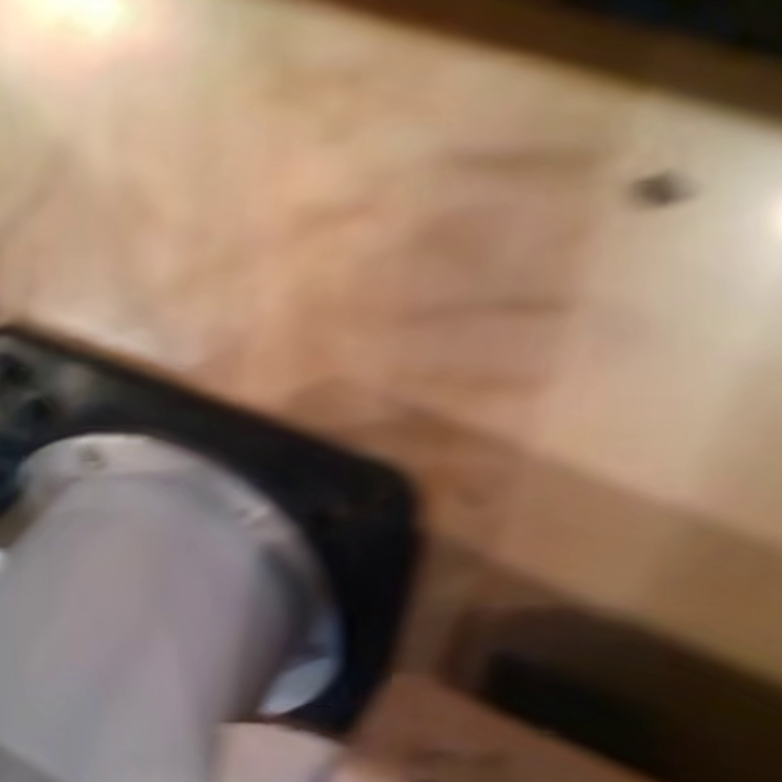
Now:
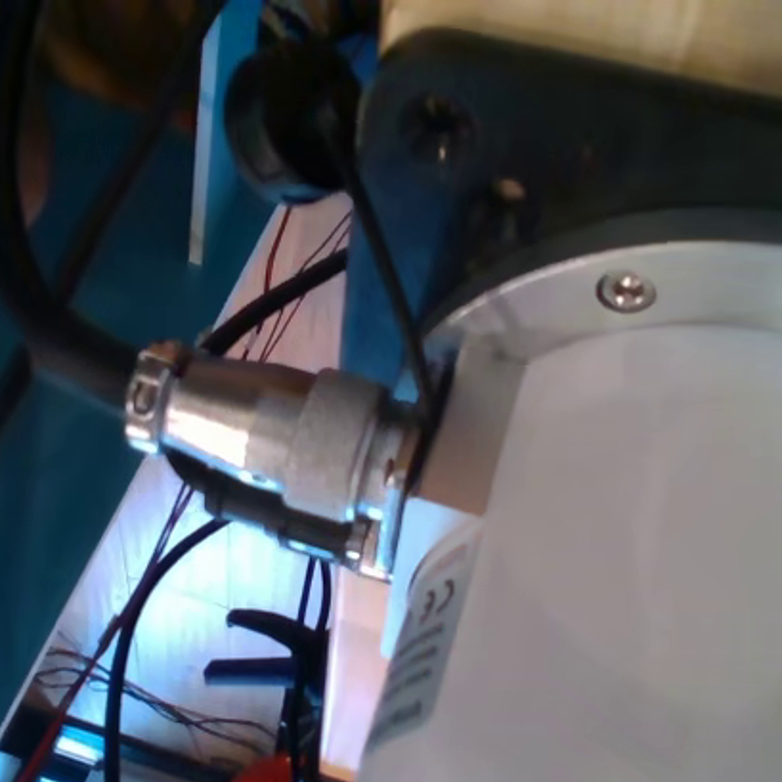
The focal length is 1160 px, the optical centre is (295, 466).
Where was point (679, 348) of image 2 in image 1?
[114, 485]
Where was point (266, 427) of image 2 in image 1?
out of view
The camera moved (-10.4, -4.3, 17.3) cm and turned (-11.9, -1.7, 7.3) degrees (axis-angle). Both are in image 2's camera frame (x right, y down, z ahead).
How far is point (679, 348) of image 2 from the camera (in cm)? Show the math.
In image 1: (114, 485)
Lens distortion: small
Corrected for the turn = (114, 485) rotated by (11.9, 1.7, -7.3) degrees = (135, 264)
Shift in x = 135 - 679 = -544 px
Pixels from centre = 135 - 295 = -160 px
Depth = (focal length · move right - pixels from centre · move ahead) / shift = (1160 · (-10.4) - (-160) · 17.3) / (-544) = (-12064 - (-2768)) / (-544) = -9296 / (-544) = 17.1 cm
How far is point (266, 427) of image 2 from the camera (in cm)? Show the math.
In image 1: out of view, so can't triangulate
Depth by eye ≈ 19.4 cm
